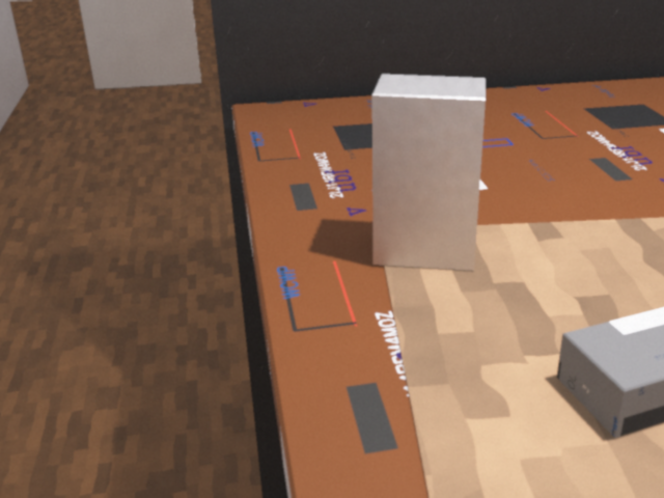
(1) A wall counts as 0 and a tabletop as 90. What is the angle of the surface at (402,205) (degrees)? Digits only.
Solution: 0
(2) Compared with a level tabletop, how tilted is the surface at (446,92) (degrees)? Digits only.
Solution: 2
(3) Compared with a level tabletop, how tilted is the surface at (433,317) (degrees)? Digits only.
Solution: 0
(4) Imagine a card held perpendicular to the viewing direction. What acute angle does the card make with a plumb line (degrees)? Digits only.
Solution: 29
